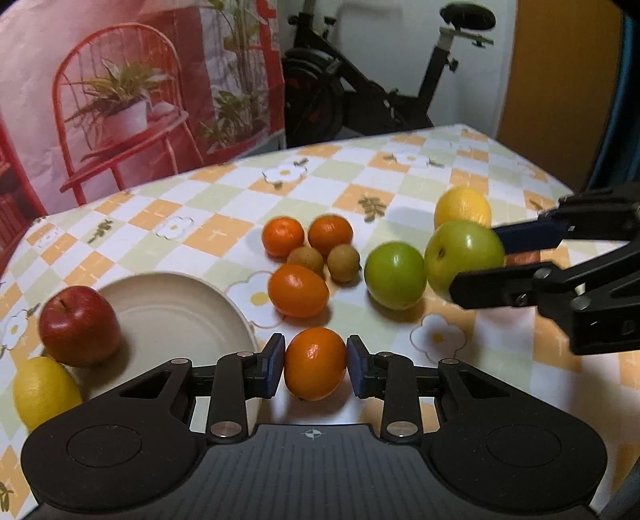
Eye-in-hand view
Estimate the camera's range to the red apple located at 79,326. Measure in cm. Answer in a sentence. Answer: The red apple located at 79,326 is at a depth of 15.2 cm.
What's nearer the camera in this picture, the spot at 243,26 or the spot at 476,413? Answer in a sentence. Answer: Between the spot at 243,26 and the spot at 476,413, the one that comes first in depth is the spot at 476,413.
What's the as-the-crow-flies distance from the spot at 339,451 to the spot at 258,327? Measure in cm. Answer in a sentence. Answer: The Euclidean distance from the spot at 339,451 to the spot at 258,327 measures 16.7 cm.
